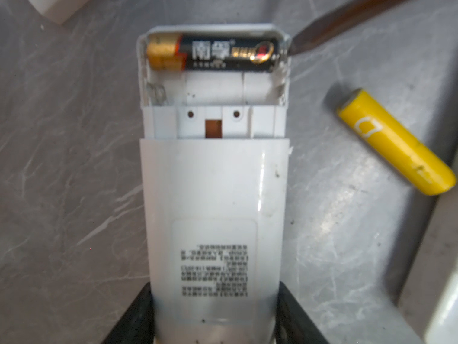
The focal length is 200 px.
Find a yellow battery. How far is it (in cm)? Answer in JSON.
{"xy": [414, 160], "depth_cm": 6.7}
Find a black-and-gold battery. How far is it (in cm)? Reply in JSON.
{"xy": [174, 52], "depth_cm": 6.7}
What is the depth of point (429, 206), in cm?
7.7
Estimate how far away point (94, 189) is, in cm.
10.7
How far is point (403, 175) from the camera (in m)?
0.07
